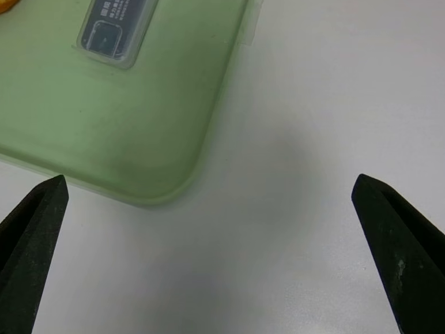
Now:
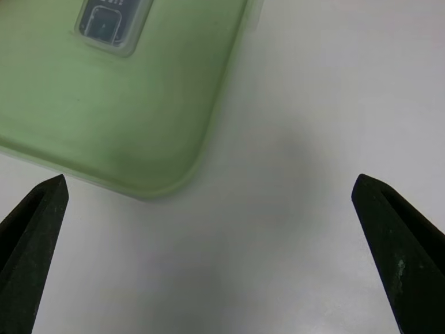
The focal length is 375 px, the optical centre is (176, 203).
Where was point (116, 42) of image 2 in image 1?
[116, 56]
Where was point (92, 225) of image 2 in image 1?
[93, 231]
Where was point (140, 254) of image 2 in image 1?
[140, 259]
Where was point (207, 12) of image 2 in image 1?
[204, 26]
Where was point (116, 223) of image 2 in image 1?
[116, 229]
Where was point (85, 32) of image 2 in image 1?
[86, 46]
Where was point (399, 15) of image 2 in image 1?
[387, 29]
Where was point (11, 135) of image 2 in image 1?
[14, 143]
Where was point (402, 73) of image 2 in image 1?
[392, 84]
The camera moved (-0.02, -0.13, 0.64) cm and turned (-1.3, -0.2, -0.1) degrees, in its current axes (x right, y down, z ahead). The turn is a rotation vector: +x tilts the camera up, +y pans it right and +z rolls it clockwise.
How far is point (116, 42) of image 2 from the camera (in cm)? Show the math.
In image 1: (116, 56)
Lens distortion: small
Corrected for the turn = (116, 56) rotated by (1.3, 0.2, 0.1) degrees = (117, 46)
Disparity in y = 46 - 42 = 4 px, too small to triangulate
Depth by eye ≈ 21.3 cm
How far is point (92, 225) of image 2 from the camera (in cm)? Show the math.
In image 1: (93, 231)
Lens distortion: small
Corrected for the turn = (93, 231) rotated by (1.3, 0.2, 0.1) degrees = (94, 222)
Disparity in y = 222 - 225 = -3 px, too small to triangulate
Depth by eye ≈ 23.1 cm
